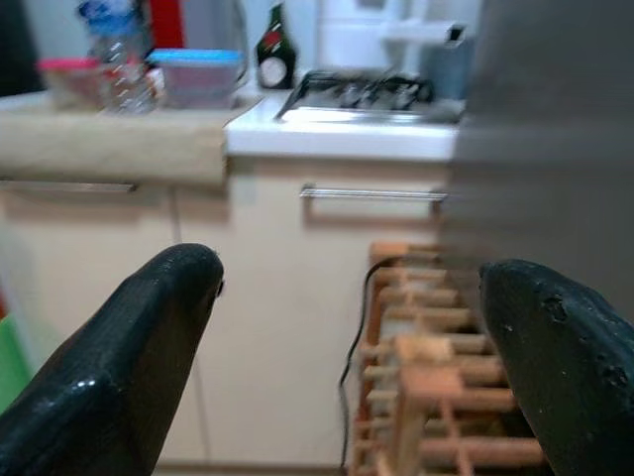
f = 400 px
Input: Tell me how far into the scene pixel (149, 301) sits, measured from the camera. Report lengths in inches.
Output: 2.7 in
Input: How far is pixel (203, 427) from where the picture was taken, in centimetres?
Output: 74.7 cm
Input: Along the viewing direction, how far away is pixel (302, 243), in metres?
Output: 0.577 m
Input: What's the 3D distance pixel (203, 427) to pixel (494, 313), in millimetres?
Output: 780 mm
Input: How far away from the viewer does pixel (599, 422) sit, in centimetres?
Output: 6.3 cm
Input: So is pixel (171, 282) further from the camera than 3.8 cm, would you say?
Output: yep
